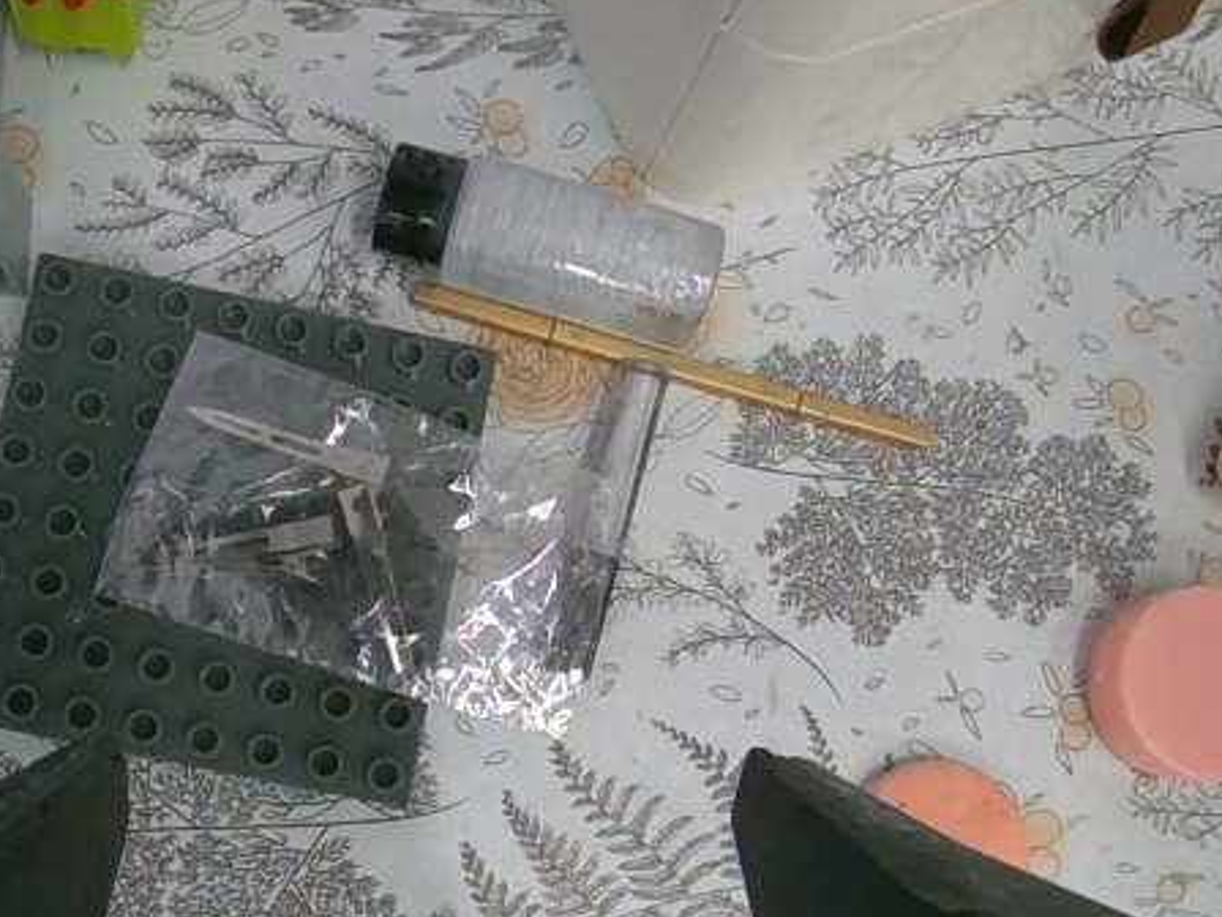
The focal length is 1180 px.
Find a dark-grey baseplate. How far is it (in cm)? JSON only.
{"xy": [64, 664], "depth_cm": 30.4}
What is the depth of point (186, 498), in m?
0.301
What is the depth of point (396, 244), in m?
0.310
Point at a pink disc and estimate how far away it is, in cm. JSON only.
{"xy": [1196, 678], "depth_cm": 32.5}
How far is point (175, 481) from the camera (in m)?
0.301
